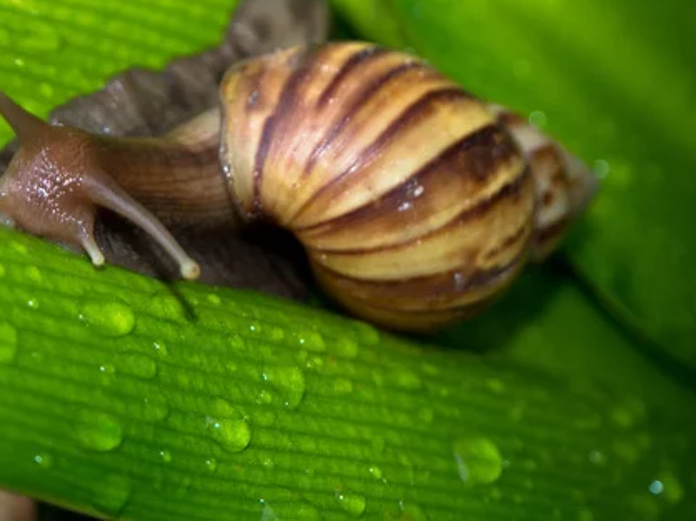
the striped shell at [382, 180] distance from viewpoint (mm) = 150
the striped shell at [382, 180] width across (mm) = 23
